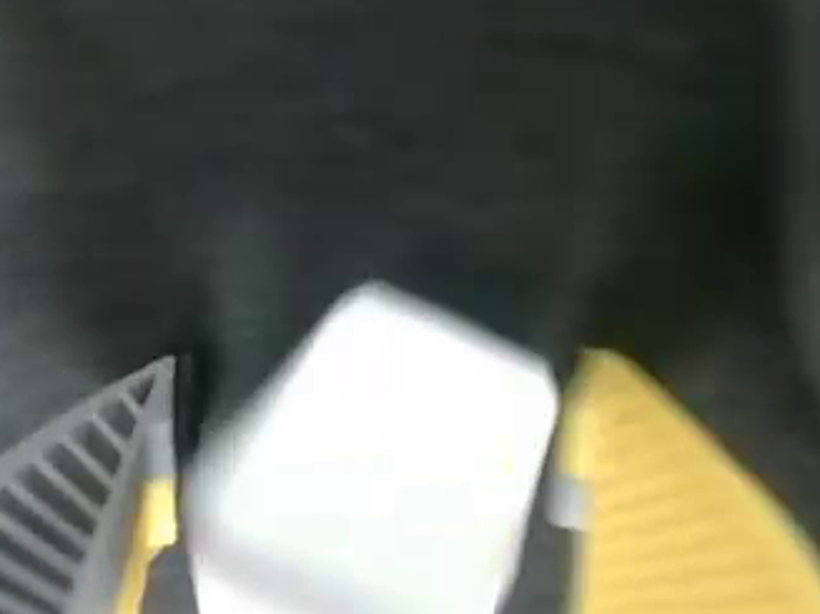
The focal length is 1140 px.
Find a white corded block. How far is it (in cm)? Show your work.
Pixel: (359, 502)
Edges: (200, 464), (496, 611)
Span in the image = sqrt((496 - 200)^2 + (611 - 464)^2) = 330 px
True span: about 3.3 cm
Depth = focal length * true span / span in the image = 1140 * 3.3 / 330 = 11.4 cm
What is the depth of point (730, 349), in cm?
12.1
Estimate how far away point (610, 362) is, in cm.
11.9
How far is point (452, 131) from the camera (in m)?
0.107
